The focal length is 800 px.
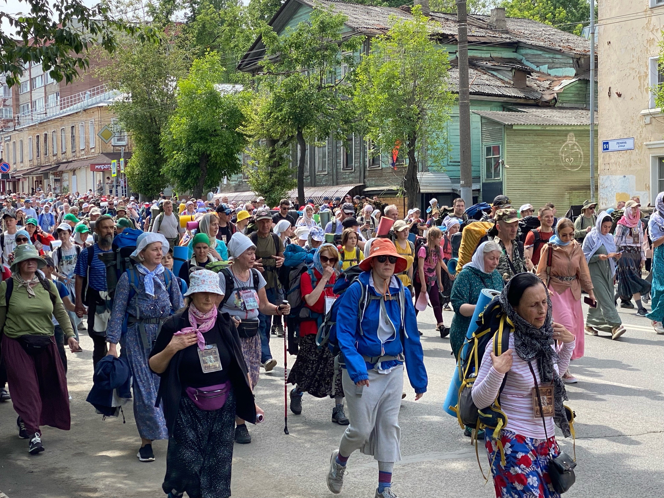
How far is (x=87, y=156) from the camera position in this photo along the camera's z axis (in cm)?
6700

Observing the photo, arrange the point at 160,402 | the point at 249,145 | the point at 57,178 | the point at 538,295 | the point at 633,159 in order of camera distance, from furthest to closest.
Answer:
the point at 57,178 > the point at 249,145 > the point at 633,159 > the point at 160,402 > the point at 538,295

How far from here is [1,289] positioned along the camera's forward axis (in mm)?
7203

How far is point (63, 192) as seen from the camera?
68.6 meters

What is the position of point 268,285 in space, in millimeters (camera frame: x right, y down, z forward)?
(-792, 463, 10055)

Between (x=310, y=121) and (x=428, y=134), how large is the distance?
495cm

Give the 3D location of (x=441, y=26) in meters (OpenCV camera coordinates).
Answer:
(5.50, -11.23, 40.38)

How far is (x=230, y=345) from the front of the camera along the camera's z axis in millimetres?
5031

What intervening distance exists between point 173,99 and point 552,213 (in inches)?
1524

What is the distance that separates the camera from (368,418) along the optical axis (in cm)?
543

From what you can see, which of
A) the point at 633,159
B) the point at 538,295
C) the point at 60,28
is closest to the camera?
the point at 538,295

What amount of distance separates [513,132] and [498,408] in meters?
32.1

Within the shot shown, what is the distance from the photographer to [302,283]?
26.6ft

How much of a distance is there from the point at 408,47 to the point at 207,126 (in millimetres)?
12149

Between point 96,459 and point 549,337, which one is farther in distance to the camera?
point 96,459

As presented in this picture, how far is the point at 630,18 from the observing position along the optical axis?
28250 mm

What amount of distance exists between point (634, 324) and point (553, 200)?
24.4 m

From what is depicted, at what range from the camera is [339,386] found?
7508 millimetres

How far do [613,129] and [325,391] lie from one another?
971 inches

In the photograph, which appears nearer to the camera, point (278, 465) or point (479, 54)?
point (278, 465)

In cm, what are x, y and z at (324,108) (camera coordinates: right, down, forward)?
(-31, -585, 3325)

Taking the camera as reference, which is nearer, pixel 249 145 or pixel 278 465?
pixel 278 465

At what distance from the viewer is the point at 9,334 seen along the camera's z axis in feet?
23.3
